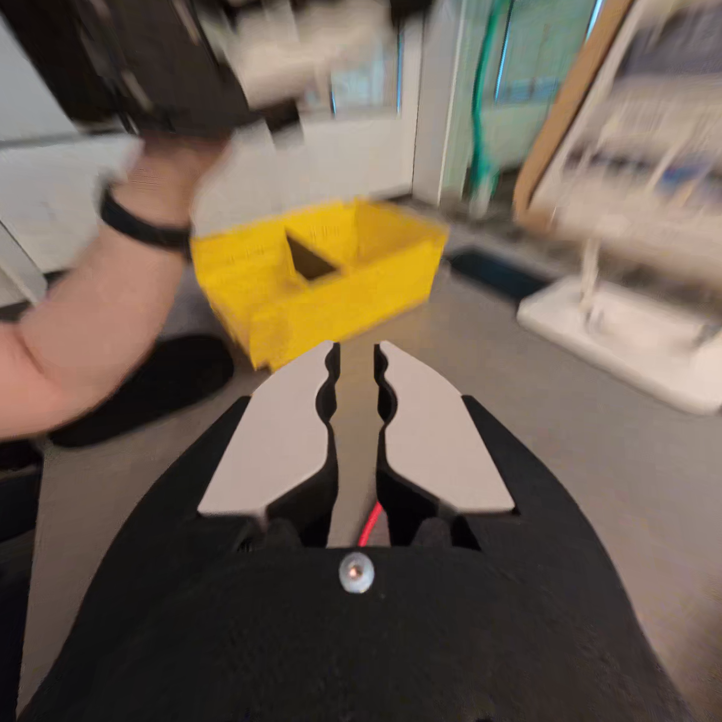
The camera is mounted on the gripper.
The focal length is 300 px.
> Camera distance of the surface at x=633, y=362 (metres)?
0.35 m.
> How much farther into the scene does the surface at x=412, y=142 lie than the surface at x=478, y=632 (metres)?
3.06 m.
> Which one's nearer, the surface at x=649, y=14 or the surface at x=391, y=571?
The surface at x=391, y=571.
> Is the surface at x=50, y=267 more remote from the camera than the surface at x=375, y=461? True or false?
True.
